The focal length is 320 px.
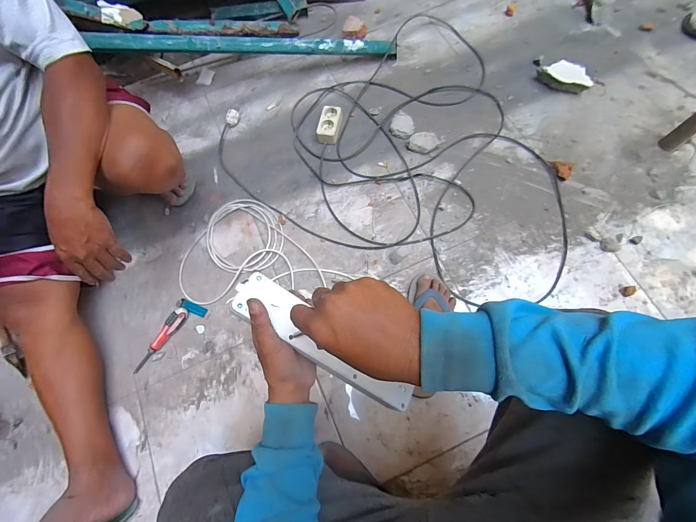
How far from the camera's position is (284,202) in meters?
0.878

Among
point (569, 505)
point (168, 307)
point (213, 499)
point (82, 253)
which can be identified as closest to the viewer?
point (569, 505)

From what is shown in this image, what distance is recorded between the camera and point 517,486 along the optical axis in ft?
1.073

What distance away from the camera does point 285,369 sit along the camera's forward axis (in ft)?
1.200

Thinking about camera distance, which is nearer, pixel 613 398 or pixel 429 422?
pixel 613 398

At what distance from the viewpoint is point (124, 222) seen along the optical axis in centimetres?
86.7

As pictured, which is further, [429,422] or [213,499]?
[429,422]

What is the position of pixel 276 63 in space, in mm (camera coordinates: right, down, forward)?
(-236, -654, 1042)

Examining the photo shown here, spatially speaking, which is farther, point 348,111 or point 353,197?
point 348,111

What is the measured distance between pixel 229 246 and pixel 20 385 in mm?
567

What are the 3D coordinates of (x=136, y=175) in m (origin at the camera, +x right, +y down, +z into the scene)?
(-0.380, -0.152, 0.565)

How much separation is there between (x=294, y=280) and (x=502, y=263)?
52.5 cm

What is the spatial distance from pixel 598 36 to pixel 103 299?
1664 millimetres

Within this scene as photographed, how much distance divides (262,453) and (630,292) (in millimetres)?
875

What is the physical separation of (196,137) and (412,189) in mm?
671

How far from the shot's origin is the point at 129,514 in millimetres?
646

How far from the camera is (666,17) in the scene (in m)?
1.034

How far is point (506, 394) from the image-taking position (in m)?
0.217

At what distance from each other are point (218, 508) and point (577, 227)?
0.939m

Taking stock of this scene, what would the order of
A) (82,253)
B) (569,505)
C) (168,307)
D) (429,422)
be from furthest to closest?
(168,307), (429,422), (82,253), (569,505)

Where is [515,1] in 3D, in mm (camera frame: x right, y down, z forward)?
(574, -891, 1082)

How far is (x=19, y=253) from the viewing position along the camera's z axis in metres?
0.652

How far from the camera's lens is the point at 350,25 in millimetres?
1030
